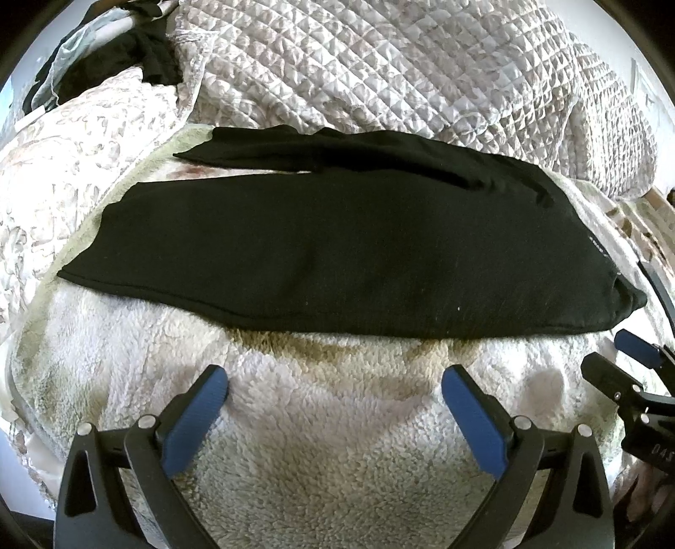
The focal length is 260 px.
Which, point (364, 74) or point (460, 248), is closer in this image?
point (460, 248)

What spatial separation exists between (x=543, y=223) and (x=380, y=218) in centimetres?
20.3

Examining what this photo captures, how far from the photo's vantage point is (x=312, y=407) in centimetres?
10.4

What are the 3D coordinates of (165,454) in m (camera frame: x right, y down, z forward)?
(-0.049, 0.048, 0.052)

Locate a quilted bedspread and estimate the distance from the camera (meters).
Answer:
(401,72), 0.328 meters

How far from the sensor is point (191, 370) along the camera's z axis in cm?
11.0

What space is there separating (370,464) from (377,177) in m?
0.24

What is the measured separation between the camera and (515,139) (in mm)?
384

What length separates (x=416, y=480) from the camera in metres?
0.08

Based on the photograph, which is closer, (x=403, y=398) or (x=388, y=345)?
(x=403, y=398)

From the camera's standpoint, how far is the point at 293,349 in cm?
12.4

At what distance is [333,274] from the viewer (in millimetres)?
150

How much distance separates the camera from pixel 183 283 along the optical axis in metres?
0.14

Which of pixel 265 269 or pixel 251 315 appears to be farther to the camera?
pixel 265 269

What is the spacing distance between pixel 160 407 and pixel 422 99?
20.99 inches

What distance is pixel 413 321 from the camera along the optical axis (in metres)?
0.13

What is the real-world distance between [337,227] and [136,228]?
0.538 ft

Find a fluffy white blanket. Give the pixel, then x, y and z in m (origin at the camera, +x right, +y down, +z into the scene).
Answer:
(329, 422), at (-0.002, 0.056, 0.099)

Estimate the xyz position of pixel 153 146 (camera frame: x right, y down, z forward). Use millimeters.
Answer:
(-272, -217, 277)
